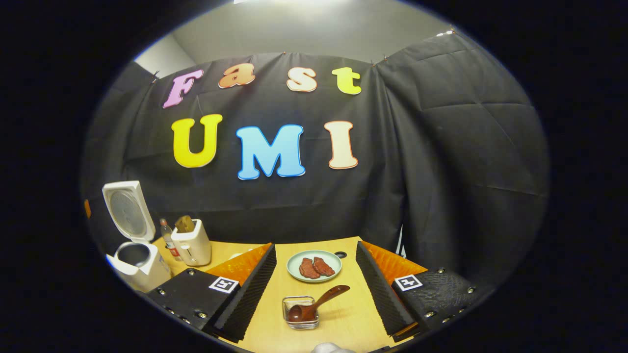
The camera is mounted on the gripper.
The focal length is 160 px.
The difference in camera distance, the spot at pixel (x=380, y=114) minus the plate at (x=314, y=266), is 368 millimeters.
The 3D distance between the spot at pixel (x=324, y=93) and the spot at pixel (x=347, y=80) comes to 228 millimeters.
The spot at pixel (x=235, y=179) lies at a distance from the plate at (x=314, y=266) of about 570 millimeters.
